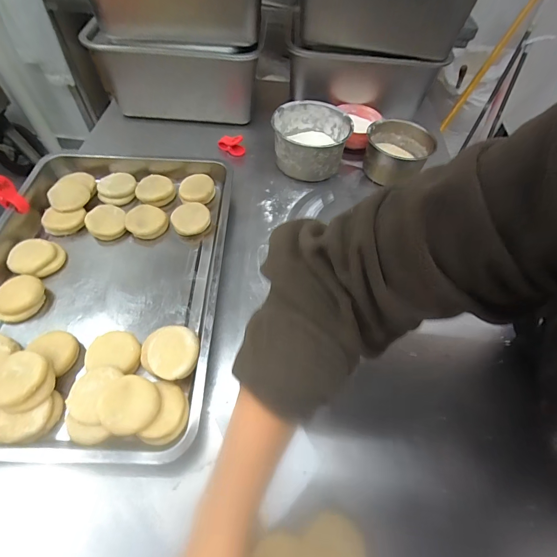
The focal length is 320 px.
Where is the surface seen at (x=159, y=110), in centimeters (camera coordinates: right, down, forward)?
(-26.4, -37.2, 70.9)

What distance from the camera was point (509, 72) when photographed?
140.4 cm

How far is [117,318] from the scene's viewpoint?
459 mm

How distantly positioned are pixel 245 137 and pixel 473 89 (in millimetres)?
1587

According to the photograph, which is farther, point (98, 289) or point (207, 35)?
point (207, 35)

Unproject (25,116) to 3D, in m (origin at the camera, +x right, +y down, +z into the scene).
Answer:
(-1.220, -0.784, 1.542)

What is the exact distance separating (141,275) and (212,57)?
0.439m

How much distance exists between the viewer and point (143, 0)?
586 millimetres

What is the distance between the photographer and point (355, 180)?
2.181 ft

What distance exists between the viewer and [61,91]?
1444 mm

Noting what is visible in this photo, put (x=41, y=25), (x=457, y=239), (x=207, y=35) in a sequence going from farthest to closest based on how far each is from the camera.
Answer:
(x=41, y=25) → (x=207, y=35) → (x=457, y=239)

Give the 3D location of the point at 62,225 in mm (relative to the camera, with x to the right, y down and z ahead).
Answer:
(-353, -86, 522)

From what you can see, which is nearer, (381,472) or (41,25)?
(381,472)

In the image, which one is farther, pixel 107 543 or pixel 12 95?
pixel 12 95

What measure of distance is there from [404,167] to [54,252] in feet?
2.016

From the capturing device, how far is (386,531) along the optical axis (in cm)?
34.2

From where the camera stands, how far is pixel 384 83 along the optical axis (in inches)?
26.56

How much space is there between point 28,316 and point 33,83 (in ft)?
4.964

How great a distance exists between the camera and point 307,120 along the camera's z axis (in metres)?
0.682

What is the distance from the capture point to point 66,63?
1333 mm

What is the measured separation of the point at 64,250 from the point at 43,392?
0.235 metres

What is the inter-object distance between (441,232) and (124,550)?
1.362 ft

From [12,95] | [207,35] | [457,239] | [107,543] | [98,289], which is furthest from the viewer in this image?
[12,95]
